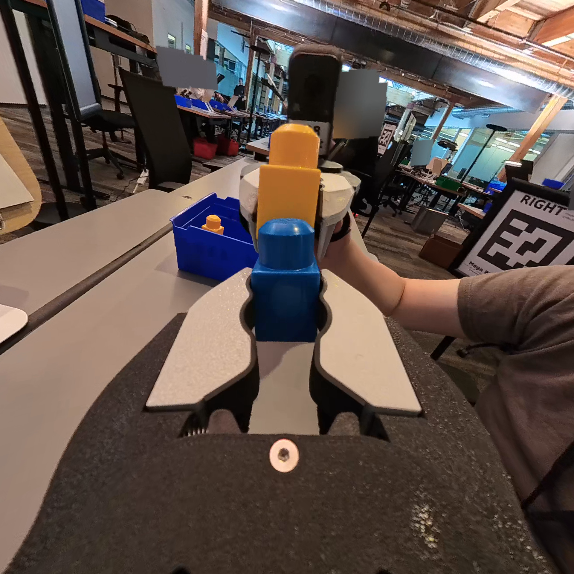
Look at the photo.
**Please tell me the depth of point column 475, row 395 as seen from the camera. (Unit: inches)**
Roughly 21.8 inches

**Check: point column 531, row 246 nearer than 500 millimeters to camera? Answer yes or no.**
No

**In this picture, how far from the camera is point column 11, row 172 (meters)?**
Roughly 0.246 meters

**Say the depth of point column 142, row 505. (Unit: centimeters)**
Roughly 4.2 centimeters

